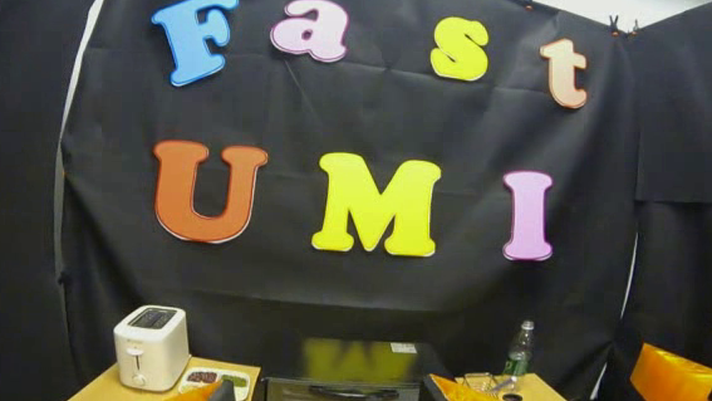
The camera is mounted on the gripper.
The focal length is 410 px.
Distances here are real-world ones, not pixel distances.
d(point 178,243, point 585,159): 112.9 centimetres
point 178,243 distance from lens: 95.3 centimetres
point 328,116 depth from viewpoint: 101.7 centimetres
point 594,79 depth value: 97.8 centimetres
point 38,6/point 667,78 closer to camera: point 38,6
